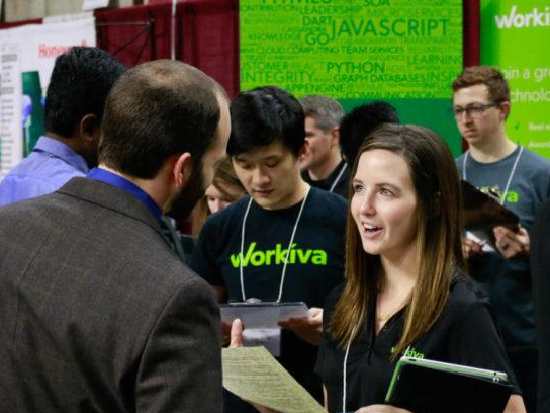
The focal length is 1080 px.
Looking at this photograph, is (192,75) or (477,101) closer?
(192,75)

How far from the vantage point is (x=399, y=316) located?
205 cm

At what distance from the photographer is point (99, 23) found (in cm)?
902

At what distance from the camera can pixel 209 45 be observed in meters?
7.97

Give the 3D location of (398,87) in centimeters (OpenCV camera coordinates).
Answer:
(59, -57, 514)

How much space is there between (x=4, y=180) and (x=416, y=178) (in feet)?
3.26

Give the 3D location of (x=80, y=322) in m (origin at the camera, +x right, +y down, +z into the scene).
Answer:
(-0.27, 0.16, 1.53)

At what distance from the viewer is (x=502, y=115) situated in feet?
14.2

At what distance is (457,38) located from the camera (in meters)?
5.10

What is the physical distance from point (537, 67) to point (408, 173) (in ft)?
10.1

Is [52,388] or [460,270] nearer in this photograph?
[52,388]

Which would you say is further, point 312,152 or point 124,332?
point 312,152

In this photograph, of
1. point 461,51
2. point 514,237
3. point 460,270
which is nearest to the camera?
point 460,270

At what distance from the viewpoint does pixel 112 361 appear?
4.98ft

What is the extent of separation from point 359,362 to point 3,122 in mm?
8364

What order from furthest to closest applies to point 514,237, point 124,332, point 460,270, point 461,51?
point 461,51 > point 514,237 > point 460,270 > point 124,332

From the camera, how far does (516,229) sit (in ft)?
12.8

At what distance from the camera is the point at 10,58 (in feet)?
32.3

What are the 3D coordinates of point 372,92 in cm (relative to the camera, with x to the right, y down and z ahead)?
(47, -54, 515)

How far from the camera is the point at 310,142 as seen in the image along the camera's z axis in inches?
167

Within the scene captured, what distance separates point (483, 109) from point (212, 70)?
3.98m

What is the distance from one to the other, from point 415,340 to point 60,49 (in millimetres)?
7741

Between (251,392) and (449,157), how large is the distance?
60cm
